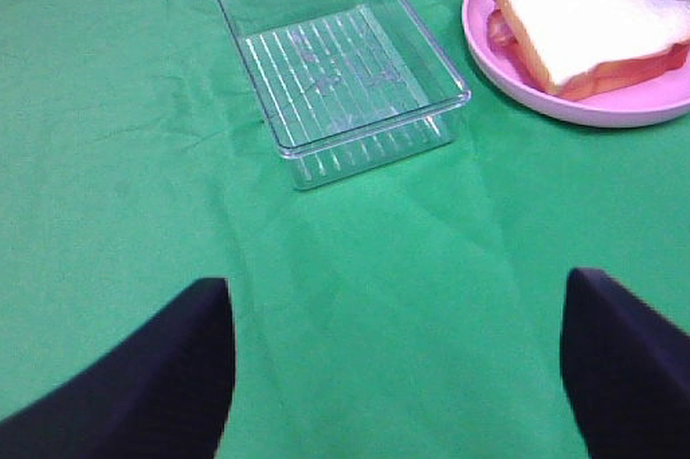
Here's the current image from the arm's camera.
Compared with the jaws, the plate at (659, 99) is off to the right.
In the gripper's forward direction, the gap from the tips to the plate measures 37.0 cm.
